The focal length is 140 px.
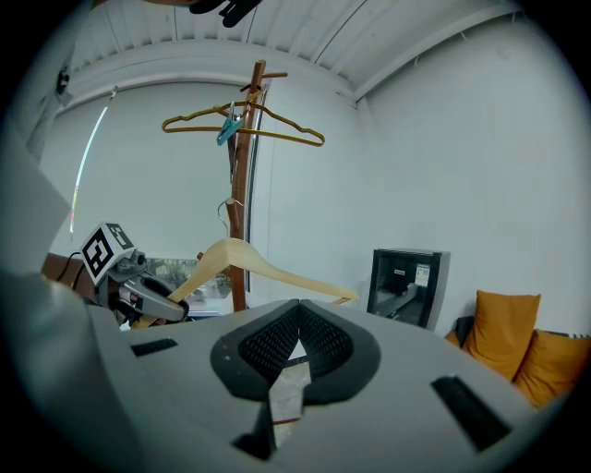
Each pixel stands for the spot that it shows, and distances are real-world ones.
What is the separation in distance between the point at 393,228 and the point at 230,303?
4.058 ft

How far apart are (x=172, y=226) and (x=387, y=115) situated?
2138 mm

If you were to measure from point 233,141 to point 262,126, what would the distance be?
850 millimetres

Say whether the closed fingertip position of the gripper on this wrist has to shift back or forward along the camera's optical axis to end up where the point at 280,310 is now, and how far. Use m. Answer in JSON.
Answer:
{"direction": "back", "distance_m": 0.024}

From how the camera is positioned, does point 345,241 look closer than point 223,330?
No

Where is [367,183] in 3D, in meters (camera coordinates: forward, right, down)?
(1.271, 0.676, -0.492)

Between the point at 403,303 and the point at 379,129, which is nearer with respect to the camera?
the point at 403,303

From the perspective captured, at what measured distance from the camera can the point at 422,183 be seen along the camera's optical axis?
0.836 metres

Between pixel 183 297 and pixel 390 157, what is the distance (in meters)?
1.554

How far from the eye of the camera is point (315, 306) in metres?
0.090

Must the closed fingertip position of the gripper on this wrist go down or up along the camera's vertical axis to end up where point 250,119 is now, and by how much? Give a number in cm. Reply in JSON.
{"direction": "up", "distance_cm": 35.1}

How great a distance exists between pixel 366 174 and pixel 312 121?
71.4 cm

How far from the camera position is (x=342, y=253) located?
112.0 cm

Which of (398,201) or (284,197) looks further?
(398,201)

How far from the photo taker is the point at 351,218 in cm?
116.1

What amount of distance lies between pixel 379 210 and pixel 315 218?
64.1 centimetres

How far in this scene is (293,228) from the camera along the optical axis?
0.936 meters

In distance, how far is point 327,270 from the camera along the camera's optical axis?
3.482ft

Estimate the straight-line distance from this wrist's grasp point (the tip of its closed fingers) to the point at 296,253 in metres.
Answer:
0.845

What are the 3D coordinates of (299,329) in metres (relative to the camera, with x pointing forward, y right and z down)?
(0.094, 0.000, 0.074)

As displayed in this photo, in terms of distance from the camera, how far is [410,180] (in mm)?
919

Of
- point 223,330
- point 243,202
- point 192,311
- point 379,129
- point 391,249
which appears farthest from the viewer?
point 379,129

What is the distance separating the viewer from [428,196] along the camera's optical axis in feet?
2.647

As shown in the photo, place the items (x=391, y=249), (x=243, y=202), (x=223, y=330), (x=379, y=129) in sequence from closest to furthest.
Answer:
(x=223, y=330) < (x=243, y=202) < (x=391, y=249) < (x=379, y=129)

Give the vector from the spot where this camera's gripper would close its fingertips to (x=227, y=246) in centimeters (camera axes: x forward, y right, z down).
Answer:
(10.7, -11.2, -3.1)

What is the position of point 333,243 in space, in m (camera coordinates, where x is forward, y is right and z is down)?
(1.082, 0.266, 0.085)

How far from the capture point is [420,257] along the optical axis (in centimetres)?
55.8
